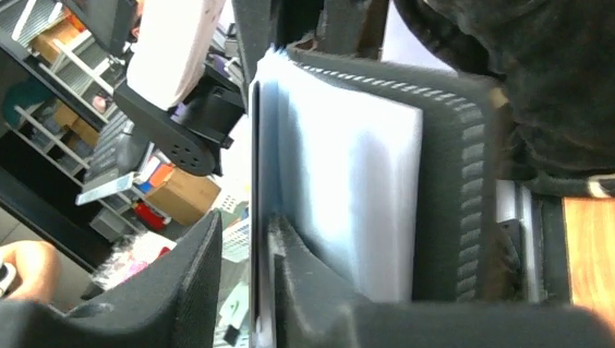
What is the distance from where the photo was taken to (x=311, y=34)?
0.20m

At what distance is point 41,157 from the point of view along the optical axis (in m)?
4.36

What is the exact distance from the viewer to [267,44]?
0.18 metres

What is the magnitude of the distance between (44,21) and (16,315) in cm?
491.7

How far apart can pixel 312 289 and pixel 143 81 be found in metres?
0.38

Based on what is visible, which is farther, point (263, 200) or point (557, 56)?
point (557, 56)

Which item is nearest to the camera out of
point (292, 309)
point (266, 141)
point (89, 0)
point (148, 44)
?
point (292, 309)

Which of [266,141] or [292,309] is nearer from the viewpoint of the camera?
[292,309]

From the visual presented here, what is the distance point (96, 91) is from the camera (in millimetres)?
4294

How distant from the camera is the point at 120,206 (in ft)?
14.64

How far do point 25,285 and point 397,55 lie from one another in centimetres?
86.5

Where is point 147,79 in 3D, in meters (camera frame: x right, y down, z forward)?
(-0.147, -0.087, 0.417)

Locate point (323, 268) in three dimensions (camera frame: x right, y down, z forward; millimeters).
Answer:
(3, 19, 98)

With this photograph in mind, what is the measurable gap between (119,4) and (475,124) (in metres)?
0.62

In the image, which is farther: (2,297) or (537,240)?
(2,297)

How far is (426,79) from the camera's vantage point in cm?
9.9

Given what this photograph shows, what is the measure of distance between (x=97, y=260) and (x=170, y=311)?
14.652 ft

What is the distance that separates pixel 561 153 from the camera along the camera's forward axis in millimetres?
511

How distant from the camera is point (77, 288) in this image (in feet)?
13.33

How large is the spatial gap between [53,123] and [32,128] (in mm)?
204

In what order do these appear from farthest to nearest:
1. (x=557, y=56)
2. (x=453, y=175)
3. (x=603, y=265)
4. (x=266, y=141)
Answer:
1. (x=603, y=265)
2. (x=557, y=56)
3. (x=266, y=141)
4. (x=453, y=175)

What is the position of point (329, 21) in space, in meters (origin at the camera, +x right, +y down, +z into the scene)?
(0.008, -0.058, 0.178)

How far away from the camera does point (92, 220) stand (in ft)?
14.68
